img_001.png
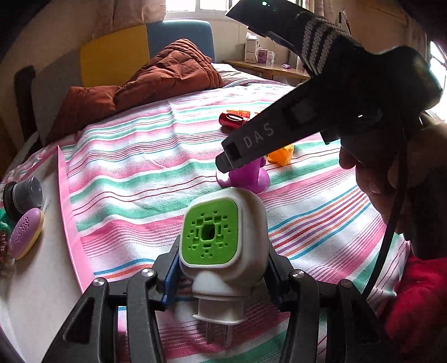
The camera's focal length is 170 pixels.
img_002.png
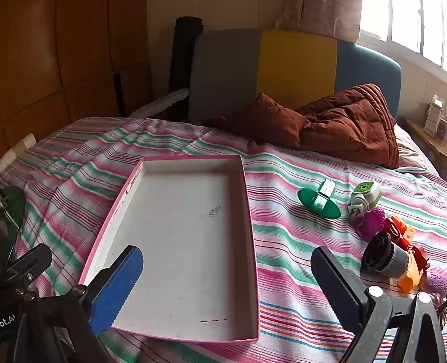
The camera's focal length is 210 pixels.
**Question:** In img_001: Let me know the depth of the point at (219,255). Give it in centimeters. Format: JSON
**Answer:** {"estimate_cm": 8.0}

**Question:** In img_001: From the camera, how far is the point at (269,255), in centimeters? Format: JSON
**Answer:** {"estimate_cm": 9.3}

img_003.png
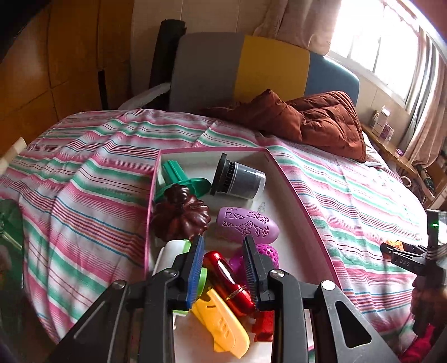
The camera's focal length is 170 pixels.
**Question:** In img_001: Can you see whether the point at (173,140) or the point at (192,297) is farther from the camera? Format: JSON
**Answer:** {"estimate": "point at (173,140)"}

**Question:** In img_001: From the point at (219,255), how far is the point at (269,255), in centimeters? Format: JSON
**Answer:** {"estimate_cm": 3.2}

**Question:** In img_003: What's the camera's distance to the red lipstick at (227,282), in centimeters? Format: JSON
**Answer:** {"estimate_cm": 14.0}

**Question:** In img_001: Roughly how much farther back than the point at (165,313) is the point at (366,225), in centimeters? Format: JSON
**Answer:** {"estimate_cm": 4.9}

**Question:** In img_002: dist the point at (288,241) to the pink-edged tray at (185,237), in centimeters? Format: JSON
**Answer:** {"estimate_cm": 13.6}

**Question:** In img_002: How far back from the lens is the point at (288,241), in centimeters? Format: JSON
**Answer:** {"estimate_cm": 24.8}

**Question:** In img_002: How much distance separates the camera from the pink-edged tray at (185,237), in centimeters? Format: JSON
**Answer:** {"estimate_cm": 25.7}

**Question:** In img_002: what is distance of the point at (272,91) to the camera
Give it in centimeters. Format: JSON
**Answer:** {"estimate_cm": 89.8}

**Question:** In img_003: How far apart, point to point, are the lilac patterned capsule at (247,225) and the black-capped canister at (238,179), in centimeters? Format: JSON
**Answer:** {"estimate_cm": 6.0}

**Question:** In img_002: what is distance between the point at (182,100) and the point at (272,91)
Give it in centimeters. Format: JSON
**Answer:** {"estimate_cm": 50.4}

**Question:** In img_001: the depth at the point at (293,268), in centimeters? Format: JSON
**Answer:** {"estimate_cm": 8.0}

